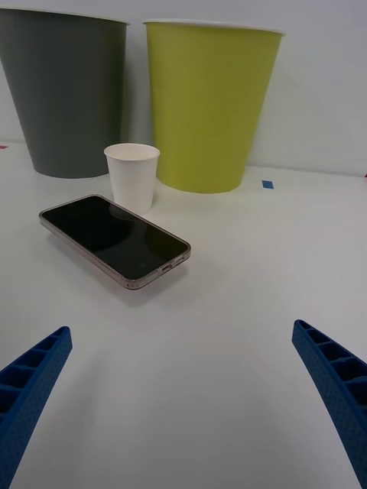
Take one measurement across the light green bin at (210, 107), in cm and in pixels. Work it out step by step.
True size ≈ 22.9 cm
Edges: (205, 193), (214, 22)
Size in the image = √((214 - 205)² + (193 - 22)²) = 171 px
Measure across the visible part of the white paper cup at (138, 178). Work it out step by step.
True size ≈ 6.1 cm
Edges: (110, 175), (155, 181)
Size in the image = √((155 - 110)² + (181 - 175)²) = 45 px
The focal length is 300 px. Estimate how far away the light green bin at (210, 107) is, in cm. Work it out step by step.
Distance = focal length × true size / size in the image = 300 × 22.9 / 171 = 40.2 cm
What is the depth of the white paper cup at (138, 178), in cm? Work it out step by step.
Distance = focal length × true size / size in the image = 300 × 6.1 / 45 = 40.7 cm
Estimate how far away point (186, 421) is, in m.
0.191
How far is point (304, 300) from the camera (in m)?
0.295
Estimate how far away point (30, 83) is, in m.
0.423
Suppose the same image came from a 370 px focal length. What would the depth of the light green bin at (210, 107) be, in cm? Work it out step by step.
Distance = focal length × true size / size in the image = 370 × 22.9 / 171 = 49.5 cm
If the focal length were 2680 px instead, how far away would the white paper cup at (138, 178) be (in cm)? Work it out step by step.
Distance = focal length × true size / size in the image = 2680 × 6.1 / 45 = 363.3 cm
